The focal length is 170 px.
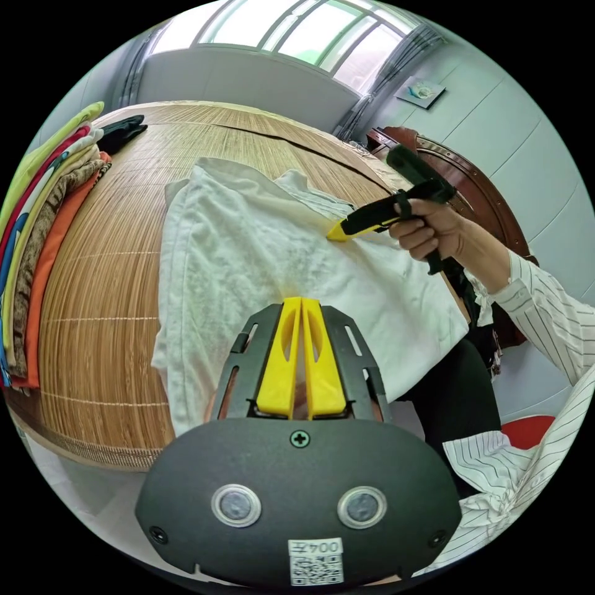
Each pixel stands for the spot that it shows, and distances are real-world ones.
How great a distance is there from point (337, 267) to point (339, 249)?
0.255 feet

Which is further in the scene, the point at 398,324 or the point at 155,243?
the point at 398,324

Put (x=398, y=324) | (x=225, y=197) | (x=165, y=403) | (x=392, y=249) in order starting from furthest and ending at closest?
1. (x=392, y=249)
2. (x=398, y=324)
3. (x=225, y=197)
4. (x=165, y=403)

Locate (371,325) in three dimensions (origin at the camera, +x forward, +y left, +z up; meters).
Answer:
(0.401, -0.176, -0.052)

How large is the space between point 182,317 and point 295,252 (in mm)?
267

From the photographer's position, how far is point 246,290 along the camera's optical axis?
289 mm

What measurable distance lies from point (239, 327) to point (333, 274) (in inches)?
10.16

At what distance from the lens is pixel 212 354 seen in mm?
207

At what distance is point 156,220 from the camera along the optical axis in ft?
0.941

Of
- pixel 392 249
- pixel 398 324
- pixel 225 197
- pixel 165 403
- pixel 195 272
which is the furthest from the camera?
pixel 392 249

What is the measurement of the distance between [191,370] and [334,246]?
45.0 centimetres

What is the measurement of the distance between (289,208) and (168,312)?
415 millimetres

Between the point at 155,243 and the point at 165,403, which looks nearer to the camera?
the point at 165,403

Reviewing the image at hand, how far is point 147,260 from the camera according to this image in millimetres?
248

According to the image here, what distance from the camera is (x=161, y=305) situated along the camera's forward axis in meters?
0.191

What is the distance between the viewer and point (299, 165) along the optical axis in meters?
0.733

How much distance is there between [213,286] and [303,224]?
31.6 centimetres

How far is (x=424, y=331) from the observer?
1.668ft

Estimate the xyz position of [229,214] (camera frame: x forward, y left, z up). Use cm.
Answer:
(34.2, 15.4, 19.8)

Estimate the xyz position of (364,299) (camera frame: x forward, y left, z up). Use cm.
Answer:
(43.2, -16.7, 1.1)

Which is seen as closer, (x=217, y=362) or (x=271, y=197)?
(x=217, y=362)

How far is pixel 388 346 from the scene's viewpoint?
39.5 centimetres

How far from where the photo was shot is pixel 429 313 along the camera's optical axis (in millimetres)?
589
